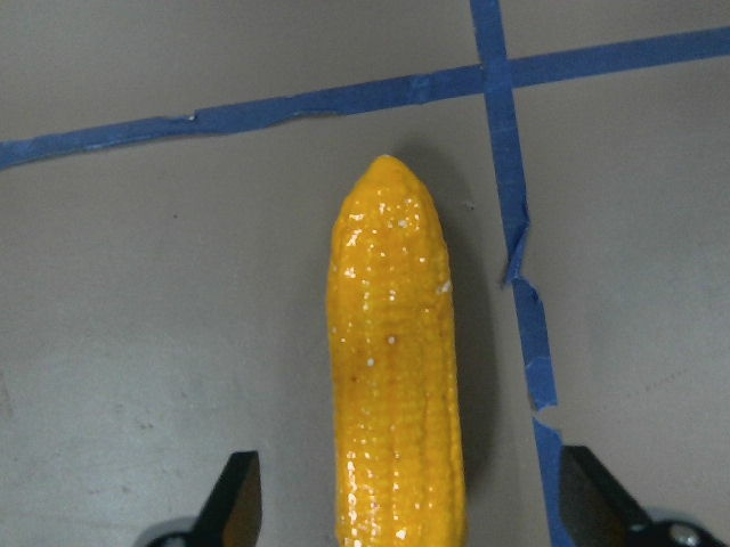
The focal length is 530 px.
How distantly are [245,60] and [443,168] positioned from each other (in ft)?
0.26

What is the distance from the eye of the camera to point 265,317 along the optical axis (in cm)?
19.0

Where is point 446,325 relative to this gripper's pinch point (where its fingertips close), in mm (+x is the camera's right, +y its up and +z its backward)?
(12, 43, 0)

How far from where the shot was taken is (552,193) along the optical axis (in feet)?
0.62

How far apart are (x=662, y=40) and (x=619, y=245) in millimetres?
74

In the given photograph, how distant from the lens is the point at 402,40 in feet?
0.60

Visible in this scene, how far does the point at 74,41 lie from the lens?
181mm

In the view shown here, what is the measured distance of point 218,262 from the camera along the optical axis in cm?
18.9

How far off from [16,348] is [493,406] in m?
0.17

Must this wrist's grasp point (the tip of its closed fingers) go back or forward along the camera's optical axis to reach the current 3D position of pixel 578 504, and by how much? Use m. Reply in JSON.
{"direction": "back", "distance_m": 0.025}

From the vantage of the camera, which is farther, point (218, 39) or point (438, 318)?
point (218, 39)

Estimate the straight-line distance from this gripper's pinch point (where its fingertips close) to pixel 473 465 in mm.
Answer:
46

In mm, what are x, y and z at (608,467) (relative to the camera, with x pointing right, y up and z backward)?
(88, -74, -196)

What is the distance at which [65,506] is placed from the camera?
7.64 inches

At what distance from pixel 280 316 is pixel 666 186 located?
147 mm

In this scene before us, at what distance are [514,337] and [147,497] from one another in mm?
148

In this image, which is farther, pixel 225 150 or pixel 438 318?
pixel 225 150

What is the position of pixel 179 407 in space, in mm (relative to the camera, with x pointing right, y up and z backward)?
(-70, -50, -192)

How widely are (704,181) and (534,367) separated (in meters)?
0.09

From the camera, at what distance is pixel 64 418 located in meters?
0.19

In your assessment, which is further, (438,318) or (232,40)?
(232,40)

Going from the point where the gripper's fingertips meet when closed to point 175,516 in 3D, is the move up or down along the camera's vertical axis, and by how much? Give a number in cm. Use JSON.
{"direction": "down", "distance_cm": 3.2}

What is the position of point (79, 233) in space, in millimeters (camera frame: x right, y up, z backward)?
(-104, 13, -187)

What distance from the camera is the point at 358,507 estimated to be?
6.24 inches

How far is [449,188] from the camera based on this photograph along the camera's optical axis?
18.8cm
